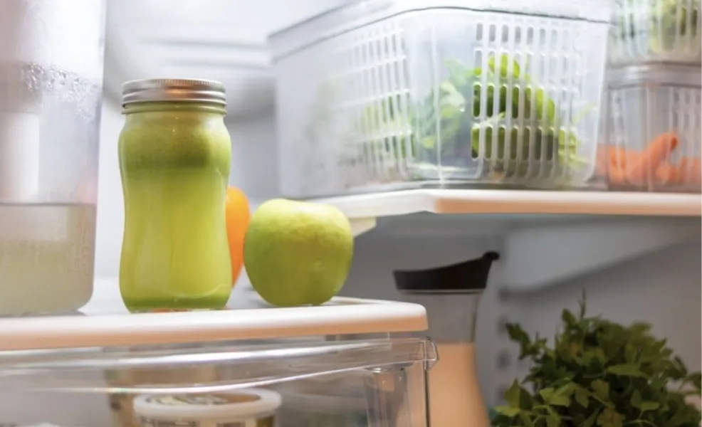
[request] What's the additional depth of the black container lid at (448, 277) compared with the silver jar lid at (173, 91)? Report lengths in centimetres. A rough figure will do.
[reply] 17cm more distance.
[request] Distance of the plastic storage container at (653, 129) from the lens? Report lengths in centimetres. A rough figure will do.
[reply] I'd say 106cm.
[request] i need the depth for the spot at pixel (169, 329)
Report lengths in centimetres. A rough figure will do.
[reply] I'd estimate 79cm.
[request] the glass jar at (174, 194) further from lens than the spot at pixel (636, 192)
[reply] No
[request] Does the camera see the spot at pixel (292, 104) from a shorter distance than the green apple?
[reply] No
